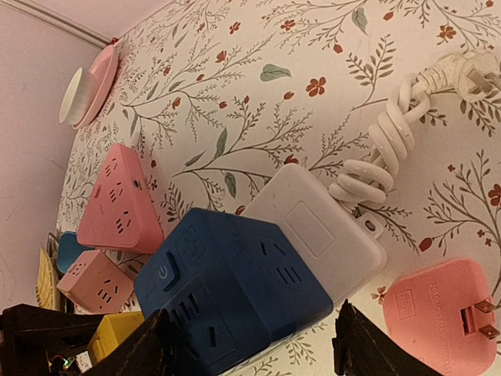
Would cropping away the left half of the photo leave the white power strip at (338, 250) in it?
yes
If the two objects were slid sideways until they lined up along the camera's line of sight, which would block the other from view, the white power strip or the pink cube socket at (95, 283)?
the white power strip
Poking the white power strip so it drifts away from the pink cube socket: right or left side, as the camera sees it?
left
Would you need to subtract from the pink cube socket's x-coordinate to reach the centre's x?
no
